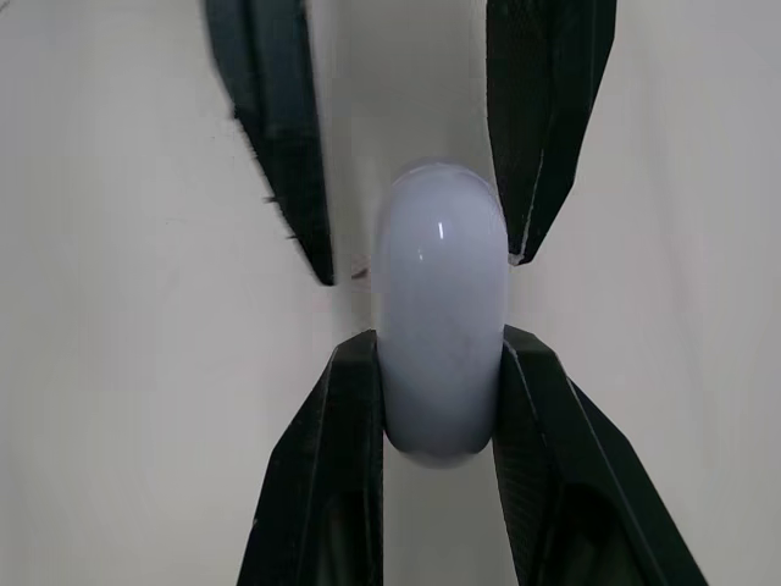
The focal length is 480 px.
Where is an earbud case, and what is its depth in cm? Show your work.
Pixel: (442, 280)
Opposite edges: (378, 311), (503, 317)
Size in the image = sqrt((503 - 378)^2 + (317 - 311)^2) = 125 px
Physical size: about 1.9 cm
Distance from the camera = focal length * physical size / size in the image = 480 * 1.9 / 125 = 7.3 cm
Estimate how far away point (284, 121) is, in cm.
7.1
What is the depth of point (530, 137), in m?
0.08
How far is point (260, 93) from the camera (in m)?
0.07
